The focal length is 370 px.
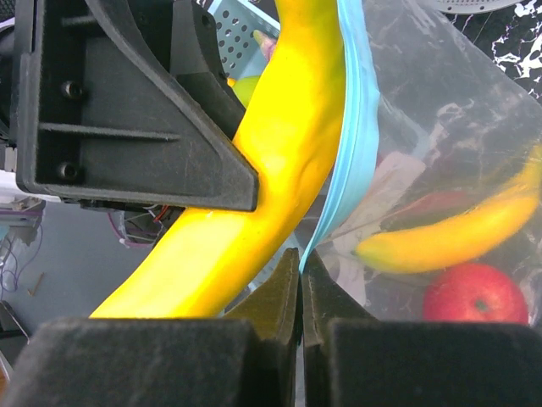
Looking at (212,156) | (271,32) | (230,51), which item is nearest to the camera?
(212,156)

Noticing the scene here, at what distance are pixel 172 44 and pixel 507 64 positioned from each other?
0.30 metres

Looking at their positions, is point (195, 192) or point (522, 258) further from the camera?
point (522, 258)

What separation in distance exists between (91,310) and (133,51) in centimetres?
60.7

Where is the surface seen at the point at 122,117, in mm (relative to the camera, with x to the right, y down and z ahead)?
(-52, -30, 136)

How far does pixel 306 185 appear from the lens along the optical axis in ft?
0.43

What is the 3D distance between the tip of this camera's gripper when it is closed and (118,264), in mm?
526

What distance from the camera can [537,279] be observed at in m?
0.29

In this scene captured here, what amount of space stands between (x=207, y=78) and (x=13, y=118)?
80 millimetres

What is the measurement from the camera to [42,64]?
130 millimetres

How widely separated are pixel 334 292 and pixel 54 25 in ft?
0.42

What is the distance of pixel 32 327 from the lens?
2.390ft

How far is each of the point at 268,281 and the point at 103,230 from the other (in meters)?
0.59

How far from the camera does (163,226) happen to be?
55.5cm

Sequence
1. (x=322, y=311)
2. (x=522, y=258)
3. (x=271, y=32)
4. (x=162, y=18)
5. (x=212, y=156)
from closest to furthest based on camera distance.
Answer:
(x=322, y=311) → (x=212, y=156) → (x=162, y=18) → (x=522, y=258) → (x=271, y=32)

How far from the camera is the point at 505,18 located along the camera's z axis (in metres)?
0.32

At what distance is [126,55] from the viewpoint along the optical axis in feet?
0.42

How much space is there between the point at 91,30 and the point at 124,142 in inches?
1.61

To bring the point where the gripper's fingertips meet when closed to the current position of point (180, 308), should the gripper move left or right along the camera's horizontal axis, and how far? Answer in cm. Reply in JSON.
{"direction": "left", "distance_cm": 4.3}

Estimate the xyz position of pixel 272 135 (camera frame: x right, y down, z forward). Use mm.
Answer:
(1, -23, 127)

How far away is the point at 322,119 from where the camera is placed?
12.6 cm

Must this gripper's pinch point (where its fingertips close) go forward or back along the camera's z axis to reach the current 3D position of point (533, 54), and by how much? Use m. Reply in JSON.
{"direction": "forward", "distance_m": 0.155}

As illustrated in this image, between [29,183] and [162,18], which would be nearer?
[29,183]

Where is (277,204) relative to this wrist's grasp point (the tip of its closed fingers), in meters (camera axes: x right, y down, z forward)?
(-0.010, -0.020, -0.021)

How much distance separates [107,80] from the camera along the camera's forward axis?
0.14 m

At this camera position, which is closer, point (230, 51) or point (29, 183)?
point (29, 183)

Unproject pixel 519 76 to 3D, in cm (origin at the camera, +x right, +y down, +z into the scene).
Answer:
(22.3, -11.4, 30.8)
